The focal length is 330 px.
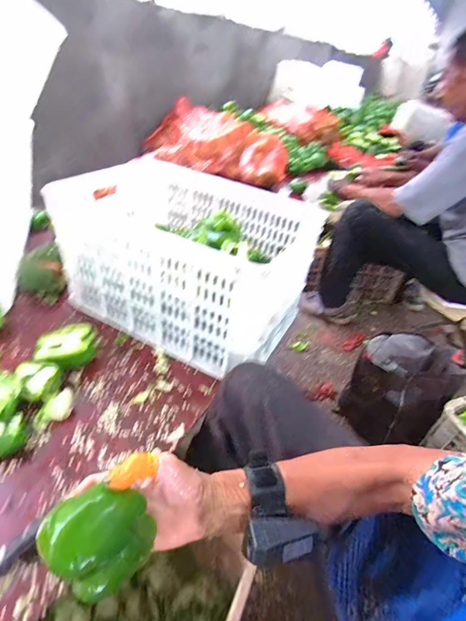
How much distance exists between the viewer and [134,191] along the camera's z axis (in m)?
0.863

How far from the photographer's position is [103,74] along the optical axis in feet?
4.481

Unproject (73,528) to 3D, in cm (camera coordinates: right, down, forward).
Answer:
(-12.2, 16.6, 25.4)

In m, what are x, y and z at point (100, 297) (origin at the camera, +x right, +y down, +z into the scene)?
(-0.297, -0.030, 0.747)

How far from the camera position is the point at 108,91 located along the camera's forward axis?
1422 mm

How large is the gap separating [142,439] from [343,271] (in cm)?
119.4

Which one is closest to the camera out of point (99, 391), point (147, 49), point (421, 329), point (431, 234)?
point (99, 391)

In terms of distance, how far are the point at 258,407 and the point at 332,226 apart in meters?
1.035

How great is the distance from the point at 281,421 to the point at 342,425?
2.040ft

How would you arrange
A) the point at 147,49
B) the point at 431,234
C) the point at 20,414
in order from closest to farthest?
the point at 20,414, the point at 431,234, the point at 147,49

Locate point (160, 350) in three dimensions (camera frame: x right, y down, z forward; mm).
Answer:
(-158, 87, 727)

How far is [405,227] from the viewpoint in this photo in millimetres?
1186

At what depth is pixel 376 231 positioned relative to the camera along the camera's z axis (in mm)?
1263

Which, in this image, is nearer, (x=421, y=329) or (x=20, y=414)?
(x=20, y=414)

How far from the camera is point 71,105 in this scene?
4.444ft

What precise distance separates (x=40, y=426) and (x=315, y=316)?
3.691 ft

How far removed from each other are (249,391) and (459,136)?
1.068 meters

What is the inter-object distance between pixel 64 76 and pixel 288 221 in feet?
3.775

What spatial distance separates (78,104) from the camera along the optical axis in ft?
4.497

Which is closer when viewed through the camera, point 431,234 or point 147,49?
point 431,234

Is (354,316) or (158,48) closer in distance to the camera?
(354,316)

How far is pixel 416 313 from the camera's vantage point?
4.956 ft

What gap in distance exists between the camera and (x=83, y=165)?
148.1cm
